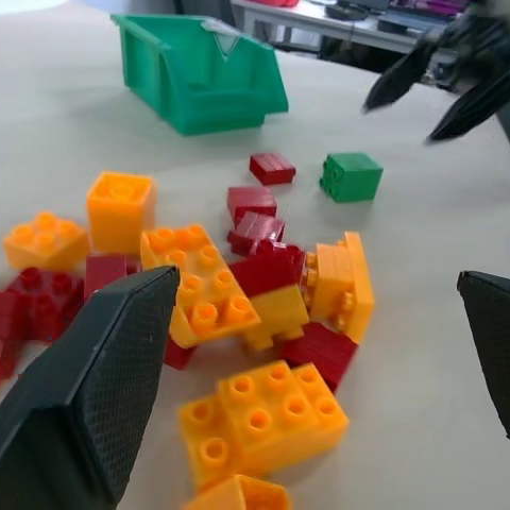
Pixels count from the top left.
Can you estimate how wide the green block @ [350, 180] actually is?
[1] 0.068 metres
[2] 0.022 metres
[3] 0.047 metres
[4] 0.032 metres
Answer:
[3]
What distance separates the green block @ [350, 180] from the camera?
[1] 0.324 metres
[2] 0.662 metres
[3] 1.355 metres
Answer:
[1]
